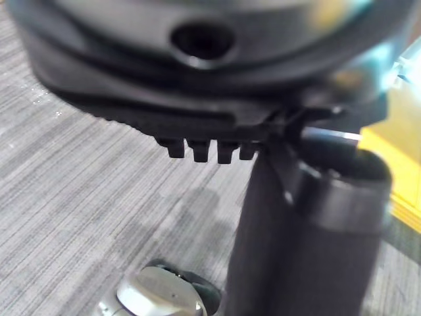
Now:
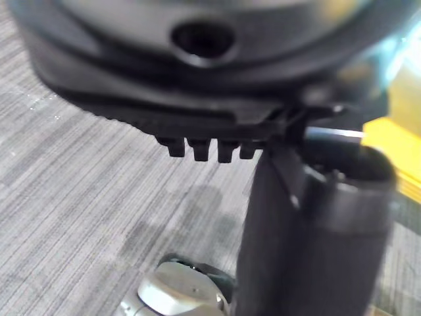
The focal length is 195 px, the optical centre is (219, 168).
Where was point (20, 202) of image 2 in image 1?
[12, 194]
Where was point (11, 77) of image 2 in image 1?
[17, 70]
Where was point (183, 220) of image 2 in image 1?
[174, 225]
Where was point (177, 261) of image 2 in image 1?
[163, 267]
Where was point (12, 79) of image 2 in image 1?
[18, 73]
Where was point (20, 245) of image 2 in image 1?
[8, 237]
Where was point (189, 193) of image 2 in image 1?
[183, 198]
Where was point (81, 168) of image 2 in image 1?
[76, 166]
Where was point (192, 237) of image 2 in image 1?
[181, 244]
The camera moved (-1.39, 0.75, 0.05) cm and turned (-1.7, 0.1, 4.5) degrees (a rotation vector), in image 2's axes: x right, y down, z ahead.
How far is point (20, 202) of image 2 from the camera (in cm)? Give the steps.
In image 1: (12, 194)
Lens distortion: small
With the camera's turn undone = (12, 194) rotated by (1.7, -0.1, -4.5) degrees = (15, 204)
Shift in x = 15 - 20 = -5 px, too small to triangulate
Depth by eye ≈ 48.2 cm
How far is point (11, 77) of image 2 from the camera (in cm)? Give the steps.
In image 1: (17, 70)
Lens distortion: too large to triangulate
Depth by eye ≈ 59.3 cm
